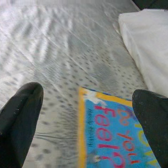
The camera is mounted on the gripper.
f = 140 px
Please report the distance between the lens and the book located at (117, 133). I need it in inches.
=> 9.7 inches.
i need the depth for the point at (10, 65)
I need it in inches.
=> 10.6 inches.
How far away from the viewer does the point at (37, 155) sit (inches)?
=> 7.3 inches.
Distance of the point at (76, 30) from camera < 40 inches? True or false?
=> True.
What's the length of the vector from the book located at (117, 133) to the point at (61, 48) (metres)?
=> 0.248 metres.
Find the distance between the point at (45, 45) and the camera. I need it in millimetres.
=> 354 millimetres.
